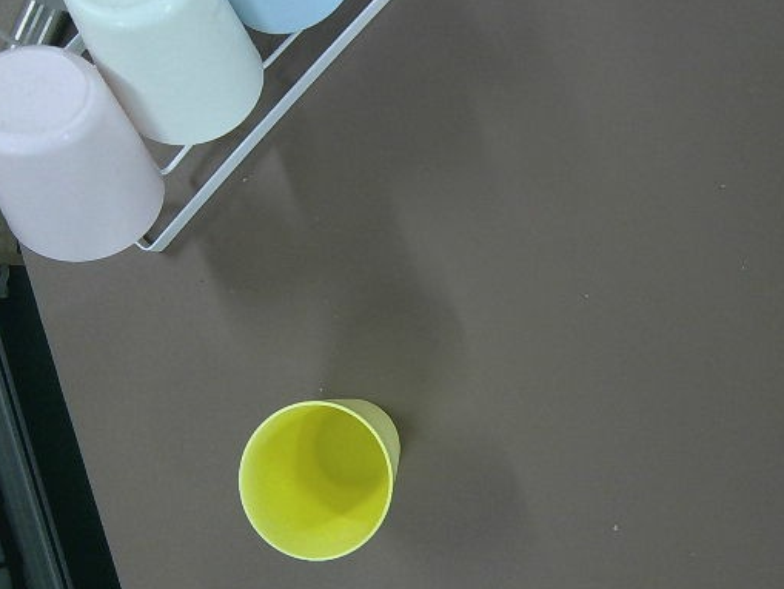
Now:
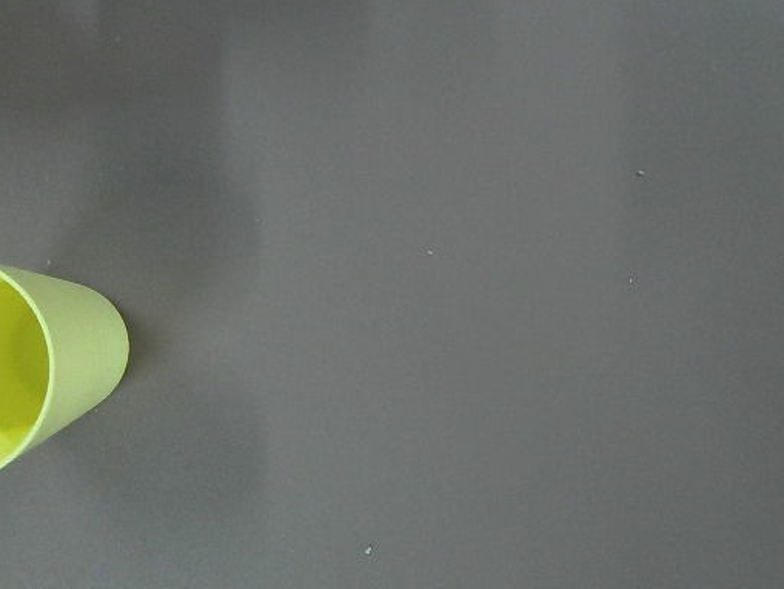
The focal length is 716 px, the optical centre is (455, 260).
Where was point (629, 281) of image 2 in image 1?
[741, 270]
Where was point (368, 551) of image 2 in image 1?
[616, 528]
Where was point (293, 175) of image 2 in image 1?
[469, 273]
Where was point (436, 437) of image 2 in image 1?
[636, 429]
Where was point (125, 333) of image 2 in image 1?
[392, 423]
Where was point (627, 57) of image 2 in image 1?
[683, 107]
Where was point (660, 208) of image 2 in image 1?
[746, 209]
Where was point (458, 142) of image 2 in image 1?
[579, 210]
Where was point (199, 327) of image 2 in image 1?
[439, 403]
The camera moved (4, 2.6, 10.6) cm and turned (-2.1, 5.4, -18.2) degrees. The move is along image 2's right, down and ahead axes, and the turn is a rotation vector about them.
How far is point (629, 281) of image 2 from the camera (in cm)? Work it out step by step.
In image 1: (741, 270)
Lens distortion: small
Without the rotation = (741, 270) rotated by (2.1, -5.4, 18.2) degrees = (653, 320)
Disparity in y = 320 − 281 = 39 px
Pixels from centre = 320 − 260 = 60 px
Depth = (focal length × move down − pixels from centre × move ahead) ÷ disparity = (716 × 2.6 − 60 × 10.6) ÷ 39 = (1861.6 − 636) ÷ 39 = 1225.6 ÷ 39 = 31.4 cm
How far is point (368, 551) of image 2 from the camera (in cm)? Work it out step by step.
In image 1: (616, 528)
Lens distortion: small
Without the rotation = (616, 528) rotated by (2.1, -5.4, 18.2) degrees = (461, 521)
Disparity in x = 461 − 368 = 93 px
Pixels from centre = 461 − 455 = 6 px
Depth = (focal length × move right − pixels from centre × move ahead) ÷ disparity = (716 × 4 − 6 × 10.6) ÷ 93 = (2864 − 63.6) ÷ 93 = 2800.4 ÷ 93 = 30.1 cm
